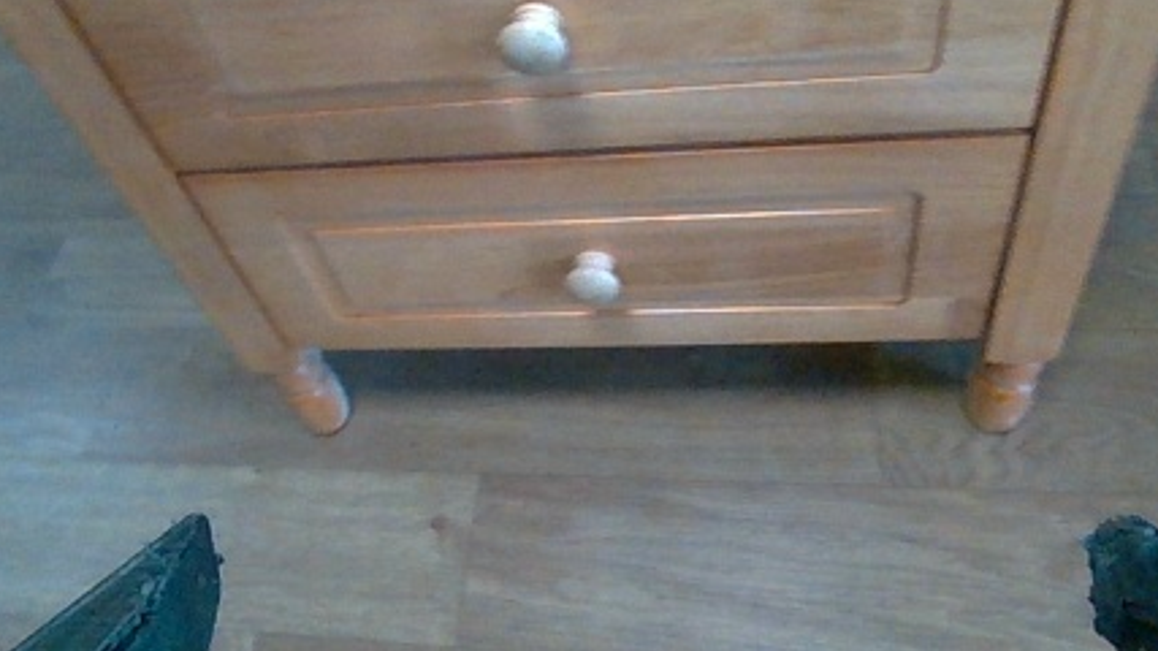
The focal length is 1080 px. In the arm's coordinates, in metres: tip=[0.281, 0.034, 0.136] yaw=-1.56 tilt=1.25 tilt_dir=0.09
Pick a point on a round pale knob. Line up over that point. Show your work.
Round pale knob: pixel (532, 44)
Spot straight below the gripper: below the picture
Gap right in the picture ≈ -0.045 m
Gap up in the picture ≈ 0.277 m
Picture right, in the arm's axes = (cos(yaw), sin(yaw)) = (cos(-1.56), sin(-1.56)) = (0.011, -1.000)
Picture up, in the arm's axes = (-sin(yaw), cos(yaw)) = (1.000, 0.011)
Move = gap right · picture right + gap up · picture up = -0.045 · (0.011, -1.000) + 0.277 · (1.000, 0.011) = (0.277, 0.048) m
New position = tip + move = (0.281, 0.034) + (0.277, 0.048) = (0.558, 0.082) m
Length of the move = √(0.277² + 0.048²) = 0.281 m
Lined up already (within 0.02 m)? 0.281 ≥ 0.02, so no
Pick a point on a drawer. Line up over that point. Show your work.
Drawer: pixel (828, 240)
Spot straight below the gripper: below the picture
Gap right in the picture ≈ 0.062 m
Gap up in the picture ≈ 0.294 m
Picture right, in the arm's axes = (cos(yaw), sin(yaw)) = (cos(-1.56), sin(-1.56)) = (0.011, -1.000)
Picture up, in the arm's axes = (-sin(yaw), cos(yaw)) = (1.000, 0.011)
Move = gap right · picture right + gap up · picture up = 0.062 · (0.011, -1.000) + 0.294 · (1.000, 0.011) = (0.295, -0.059) m
New position = tip + move = (0.281, 0.034) + (0.295, -0.059) = (0.576, -0.025) m
Length of the move = √(0.295² + (-0.059)²) = 0.301 m
Lined up already (within 0.02 m)? 0.301 ≥ 0.02, so no
